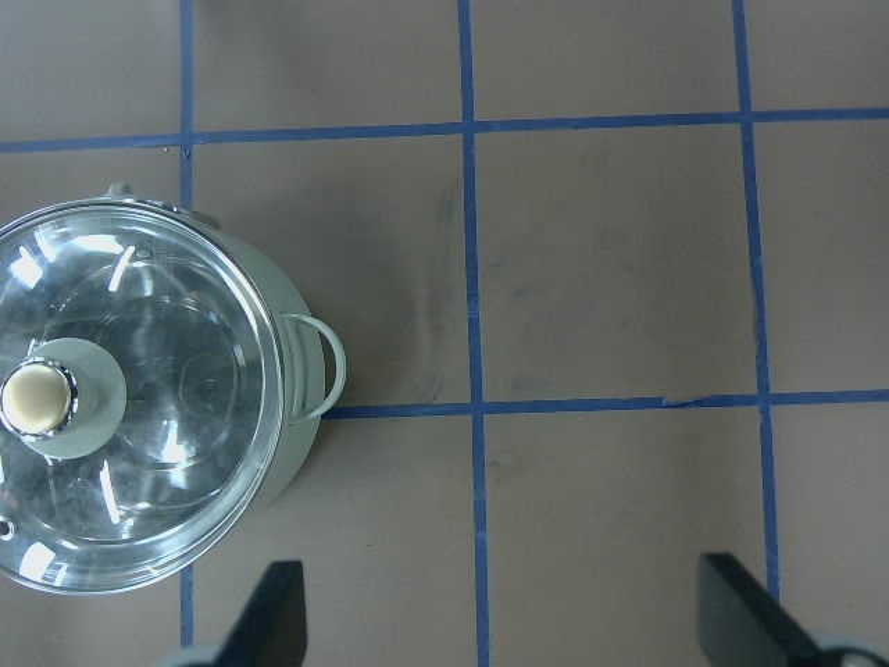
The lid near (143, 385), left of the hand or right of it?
Left
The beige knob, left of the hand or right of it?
Left
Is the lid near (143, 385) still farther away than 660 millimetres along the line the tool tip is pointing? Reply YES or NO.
NO
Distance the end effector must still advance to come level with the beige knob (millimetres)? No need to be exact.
176 millimetres
